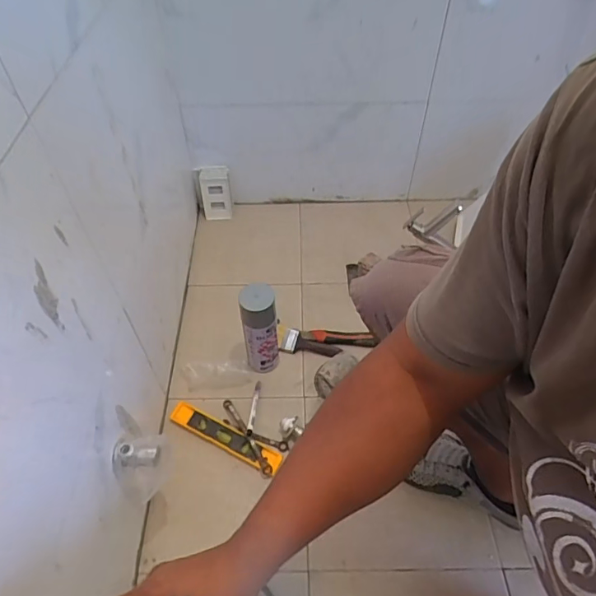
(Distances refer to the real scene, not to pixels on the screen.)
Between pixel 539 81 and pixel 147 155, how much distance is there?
3.194ft

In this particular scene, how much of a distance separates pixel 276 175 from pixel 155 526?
34.00 inches

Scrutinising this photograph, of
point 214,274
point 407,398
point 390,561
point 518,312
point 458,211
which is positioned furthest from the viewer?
point 214,274

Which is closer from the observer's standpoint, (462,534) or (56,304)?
(56,304)

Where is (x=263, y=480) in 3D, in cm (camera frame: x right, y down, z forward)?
(-6.1, 31.6, 79.6)

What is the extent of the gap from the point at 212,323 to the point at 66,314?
1.742ft

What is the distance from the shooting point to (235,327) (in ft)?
3.37

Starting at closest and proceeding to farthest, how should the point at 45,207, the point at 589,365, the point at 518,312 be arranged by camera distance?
1. the point at 589,365
2. the point at 518,312
3. the point at 45,207

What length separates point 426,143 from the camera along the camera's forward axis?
3.892 ft

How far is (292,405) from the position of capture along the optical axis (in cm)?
89.3

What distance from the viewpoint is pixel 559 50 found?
106.9 centimetres

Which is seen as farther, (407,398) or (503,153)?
(503,153)

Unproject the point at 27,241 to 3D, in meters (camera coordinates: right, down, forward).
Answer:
(-0.261, -0.054, 0.444)

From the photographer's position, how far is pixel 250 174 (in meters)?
1.21

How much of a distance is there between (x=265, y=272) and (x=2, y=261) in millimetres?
794

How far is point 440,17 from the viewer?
3.657 ft

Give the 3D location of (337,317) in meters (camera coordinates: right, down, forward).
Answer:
(0.087, 0.042, 1.002)

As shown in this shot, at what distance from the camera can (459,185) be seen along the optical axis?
1249 millimetres

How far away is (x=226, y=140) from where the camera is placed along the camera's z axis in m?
1.15

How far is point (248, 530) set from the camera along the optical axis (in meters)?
0.39

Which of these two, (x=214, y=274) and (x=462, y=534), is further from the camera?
(x=214, y=274)

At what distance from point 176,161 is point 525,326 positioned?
1.09 meters

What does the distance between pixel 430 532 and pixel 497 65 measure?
0.99 meters
